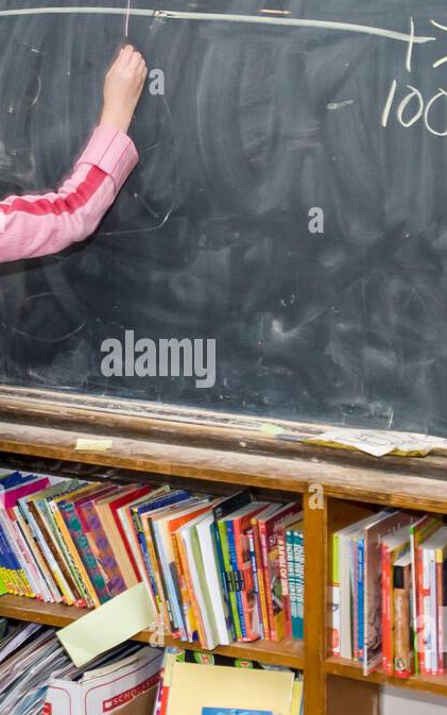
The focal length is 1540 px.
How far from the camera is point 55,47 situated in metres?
3.05

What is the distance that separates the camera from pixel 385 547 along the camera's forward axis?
2708mm

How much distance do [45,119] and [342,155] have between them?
654mm

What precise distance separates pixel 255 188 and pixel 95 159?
30 centimetres

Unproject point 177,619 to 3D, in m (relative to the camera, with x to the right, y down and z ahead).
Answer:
(-0.09, 0.50, 2.92)

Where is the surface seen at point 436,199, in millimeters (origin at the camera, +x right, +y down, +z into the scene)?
(370, -275, 2714)

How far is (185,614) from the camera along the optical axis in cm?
291

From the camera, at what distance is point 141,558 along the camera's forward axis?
2952 mm

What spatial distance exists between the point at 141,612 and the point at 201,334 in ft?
1.79

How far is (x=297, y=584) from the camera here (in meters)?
2.82

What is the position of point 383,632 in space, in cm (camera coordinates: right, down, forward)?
(28, 49, 273)

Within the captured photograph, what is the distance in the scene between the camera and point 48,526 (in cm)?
302

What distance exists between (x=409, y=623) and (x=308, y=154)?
2.81ft

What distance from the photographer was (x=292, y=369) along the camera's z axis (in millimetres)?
2888

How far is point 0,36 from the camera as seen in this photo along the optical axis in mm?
3116

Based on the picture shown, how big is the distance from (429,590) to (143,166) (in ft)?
3.19

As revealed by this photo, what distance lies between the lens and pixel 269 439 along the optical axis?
2874mm

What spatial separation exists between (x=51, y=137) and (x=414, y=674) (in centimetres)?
126
